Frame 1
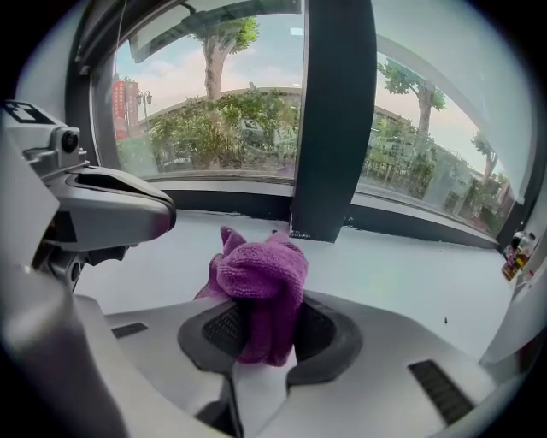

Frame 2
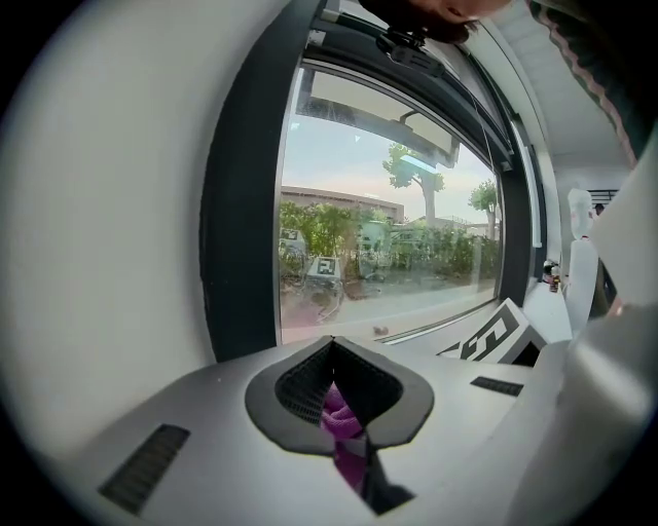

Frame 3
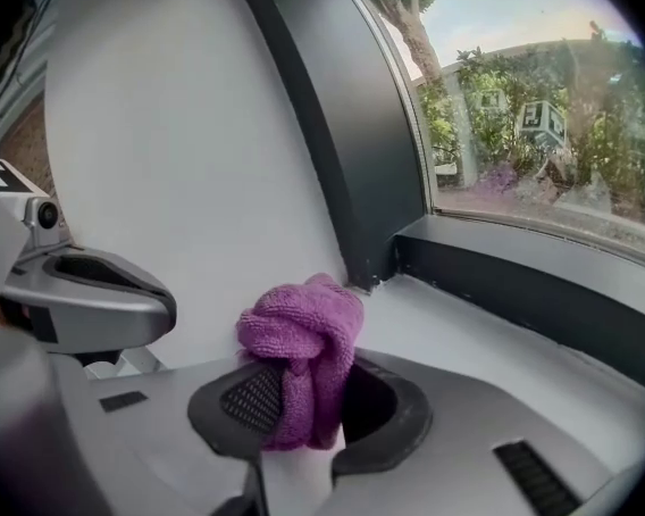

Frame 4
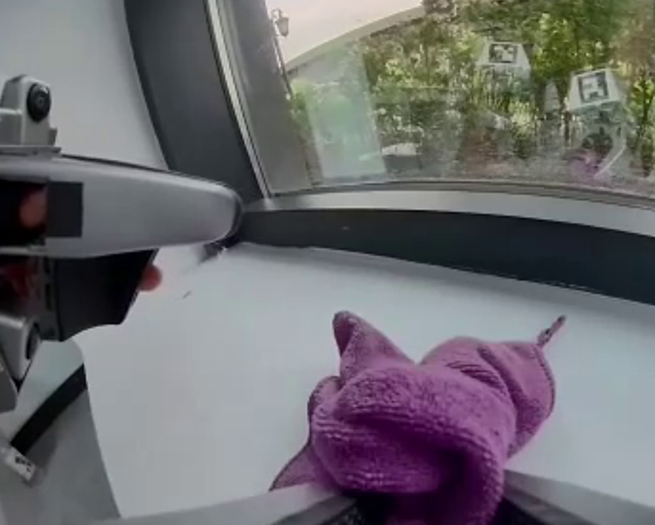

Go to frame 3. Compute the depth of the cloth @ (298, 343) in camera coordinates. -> Roughly 7.2cm from the viewpoint.
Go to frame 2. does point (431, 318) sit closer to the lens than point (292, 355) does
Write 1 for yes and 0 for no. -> 0
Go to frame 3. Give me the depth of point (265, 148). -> Depth: 13.8cm.
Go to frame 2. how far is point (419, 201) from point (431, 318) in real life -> 29.1cm
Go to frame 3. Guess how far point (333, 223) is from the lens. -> About 18.7cm from the camera.
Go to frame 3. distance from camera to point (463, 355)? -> I'd estimate 9.8cm.
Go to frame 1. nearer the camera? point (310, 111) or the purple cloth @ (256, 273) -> Should be the purple cloth @ (256, 273).
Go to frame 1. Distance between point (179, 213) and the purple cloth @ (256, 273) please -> approx 28.4cm
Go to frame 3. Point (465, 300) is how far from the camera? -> The depth is 13.2cm.
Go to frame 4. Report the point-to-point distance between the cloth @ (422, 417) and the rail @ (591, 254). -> ~17.3cm
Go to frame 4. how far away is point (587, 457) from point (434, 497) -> I get 8.1cm.
